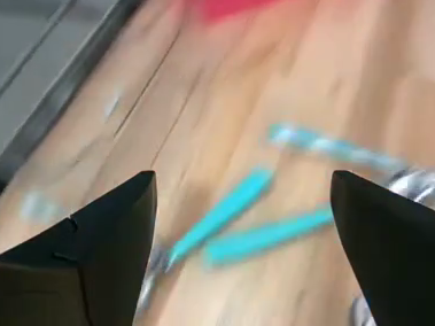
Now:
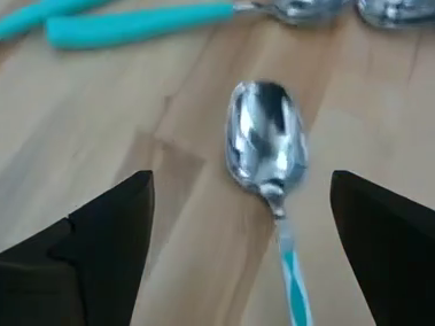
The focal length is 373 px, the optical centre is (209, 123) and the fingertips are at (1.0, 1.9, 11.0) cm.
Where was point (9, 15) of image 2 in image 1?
[177, 242]
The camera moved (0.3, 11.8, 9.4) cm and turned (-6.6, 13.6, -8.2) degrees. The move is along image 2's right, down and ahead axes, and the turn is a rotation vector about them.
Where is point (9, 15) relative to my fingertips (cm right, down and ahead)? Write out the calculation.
Same point in image 1: (177, 242)
Lens distortion: small
Without the rotation = (177, 242) rotated by (6.6, -13.6, 8.2) degrees = (72, 189)
Shift in y = 189 - 15 = 174 px
Pixels from centre = 189 - 123 = 66 px
Depth = (focal length * move down - pixels from centre * move ahead) / shift = (373 * 11.8 - 66 * 9.4) / 174 = (4401.4 - 620.4) / 174 = 3781 / 174 = 21.7 cm
Right of the camera = (x - centre x) * depth / focal length = (9 - 209) * 21.7 / 373 = -11.6 cm
Down from the camera = (y - centre y) * depth / focal length = (15 - 123) * 21.7 / 373 = -6.3 cm
Offset = (right, down, depth) - fingertips = (-11.6, -6.3, 21.7) - (1.0, 1.9, 11.0) = (-12.6, -8.2, 10.7) cm
If I closed now, would that point be between the fingertips? no
